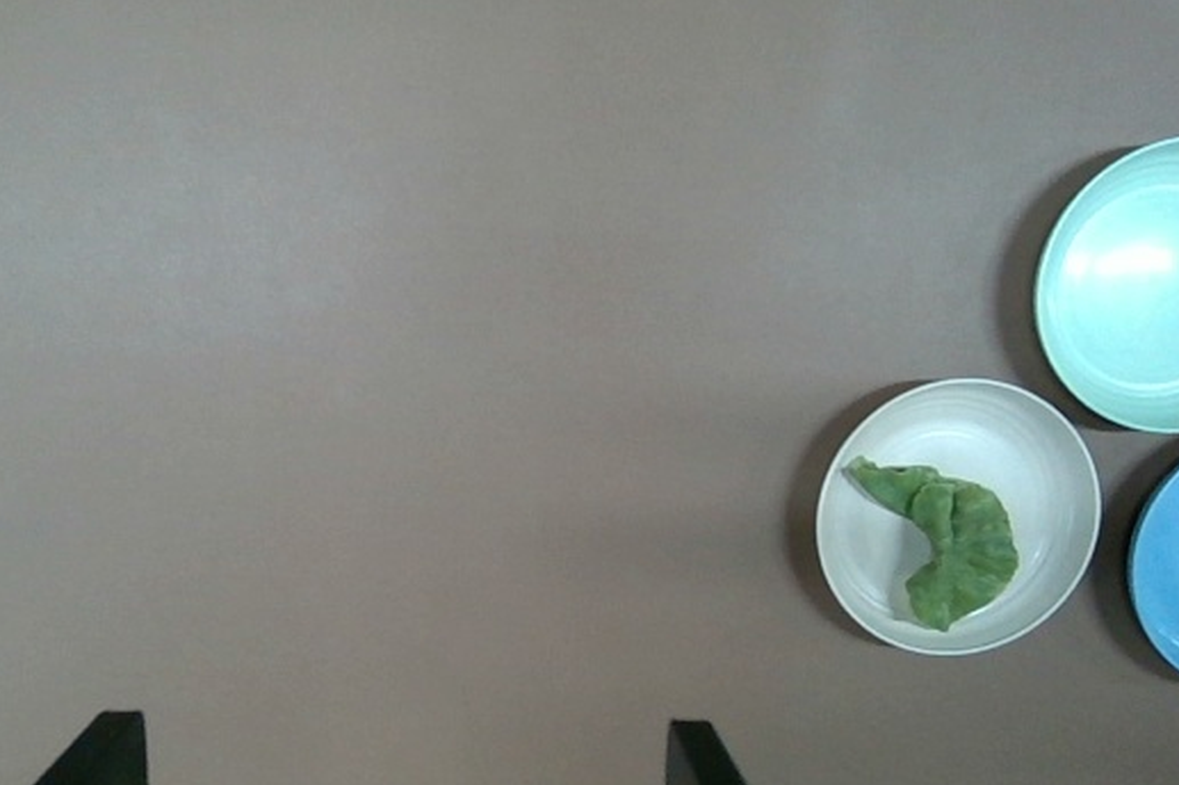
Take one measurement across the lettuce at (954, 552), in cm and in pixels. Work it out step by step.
Real size ≈ 11.7 cm
Edges: (913, 466), (981, 609)
Size in pixels = √((981 - 913)² + (609 - 466)²) = 158 px
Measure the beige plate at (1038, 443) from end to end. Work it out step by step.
Real size ≈ 20.0 cm
Edges: (815, 518), (1100, 518)
Size in pixels = 1100 - 815 = 285 px
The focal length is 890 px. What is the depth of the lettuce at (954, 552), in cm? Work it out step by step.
Distance from the camera = focal length · real size / size in pixels = 890 · 11.7 / 158 = 65.9 cm
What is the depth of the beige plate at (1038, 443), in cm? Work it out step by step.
Distance from the camera = focal length · real size / size in pixels = 890 · 20.0 / 285 = 62.5 cm
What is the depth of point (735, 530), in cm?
64.2
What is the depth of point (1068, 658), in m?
0.65
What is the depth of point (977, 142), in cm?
60.4
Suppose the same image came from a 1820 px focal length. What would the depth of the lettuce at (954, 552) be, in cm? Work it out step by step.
Distance from the camera = focal length · real size / size in pixels = 1820 · 11.7 / 158 = 134.8 cm
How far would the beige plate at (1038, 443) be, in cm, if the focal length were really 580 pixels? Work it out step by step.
Distance from the camera = focal length · real size / size in pixels = 580 · 20.0 / 285 = 40.7 cm
